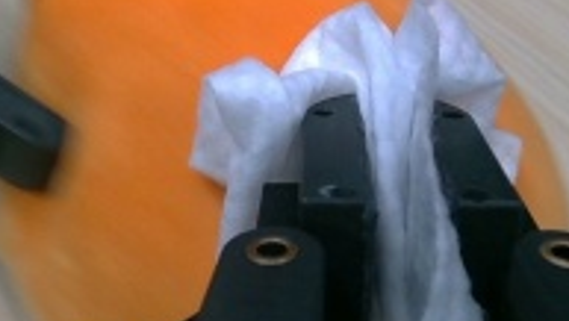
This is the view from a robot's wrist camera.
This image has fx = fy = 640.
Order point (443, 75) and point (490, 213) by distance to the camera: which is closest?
Closer: point (490, 213)
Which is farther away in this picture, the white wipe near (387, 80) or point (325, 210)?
The white wipe near (387, 80) is more distant.
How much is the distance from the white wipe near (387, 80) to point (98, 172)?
Just about 0.049 meters.
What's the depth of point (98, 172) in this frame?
It's roughly 0.107 meters from the lens.
